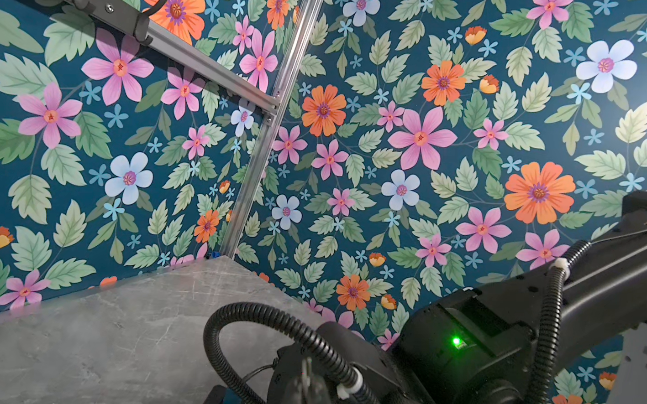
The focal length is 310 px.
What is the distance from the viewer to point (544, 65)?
65.1cm

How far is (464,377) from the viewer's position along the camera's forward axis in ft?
0.63

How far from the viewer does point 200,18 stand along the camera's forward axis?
527 millimetres

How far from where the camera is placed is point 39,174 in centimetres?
38.9

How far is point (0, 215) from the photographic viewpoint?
14.32 inches

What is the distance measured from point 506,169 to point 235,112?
0.60 meters

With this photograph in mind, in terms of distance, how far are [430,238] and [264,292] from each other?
408 millimetres

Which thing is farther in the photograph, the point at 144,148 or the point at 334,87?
the point at 334,87

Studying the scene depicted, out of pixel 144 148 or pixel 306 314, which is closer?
pixel 144 148

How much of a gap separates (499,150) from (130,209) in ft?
2.44

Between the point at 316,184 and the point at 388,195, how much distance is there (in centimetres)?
18.6

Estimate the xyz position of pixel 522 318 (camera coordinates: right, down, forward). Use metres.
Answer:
(0.140, 0.077, 0.219)

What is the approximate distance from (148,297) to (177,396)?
0.684ft

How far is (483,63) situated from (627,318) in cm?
59.7

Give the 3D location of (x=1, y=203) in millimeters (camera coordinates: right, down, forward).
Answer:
(-402, 1, 361)

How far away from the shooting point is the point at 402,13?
73.4 cm

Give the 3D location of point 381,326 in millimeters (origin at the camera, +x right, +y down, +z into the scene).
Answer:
(141, 293, 759)

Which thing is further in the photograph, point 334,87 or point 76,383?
point 334,87

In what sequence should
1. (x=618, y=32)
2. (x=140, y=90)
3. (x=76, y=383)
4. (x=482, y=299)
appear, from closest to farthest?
(x=482, y=299) → (x=76, y=383) → (x=140, y=90) → (x=618, y=32)

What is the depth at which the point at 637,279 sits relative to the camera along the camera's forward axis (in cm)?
22.3

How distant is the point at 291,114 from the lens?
82.5 centimetres

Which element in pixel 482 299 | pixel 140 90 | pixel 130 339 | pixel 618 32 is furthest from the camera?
pixel 618 32

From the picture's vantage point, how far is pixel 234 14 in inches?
23.21
